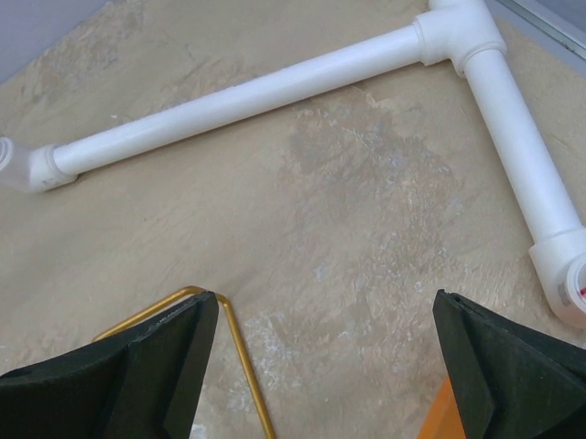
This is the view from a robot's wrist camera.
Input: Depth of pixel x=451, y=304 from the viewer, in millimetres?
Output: 128 mm.
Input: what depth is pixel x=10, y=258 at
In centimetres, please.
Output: 35.5 cm.
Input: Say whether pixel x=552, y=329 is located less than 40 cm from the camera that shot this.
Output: Yes.
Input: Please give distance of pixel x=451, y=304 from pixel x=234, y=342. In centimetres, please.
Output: 16.9 cm.
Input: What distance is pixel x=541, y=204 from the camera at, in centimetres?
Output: 20.1 cm.
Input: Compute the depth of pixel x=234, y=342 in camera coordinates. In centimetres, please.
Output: 26.1 cm.
